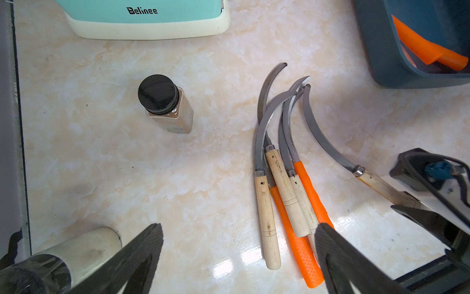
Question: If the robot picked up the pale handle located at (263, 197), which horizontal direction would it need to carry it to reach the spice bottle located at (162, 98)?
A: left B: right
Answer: A

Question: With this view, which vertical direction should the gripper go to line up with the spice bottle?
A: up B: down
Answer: A

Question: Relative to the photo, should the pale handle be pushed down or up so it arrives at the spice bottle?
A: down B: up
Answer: B

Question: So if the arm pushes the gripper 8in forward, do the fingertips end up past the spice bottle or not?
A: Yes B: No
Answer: A

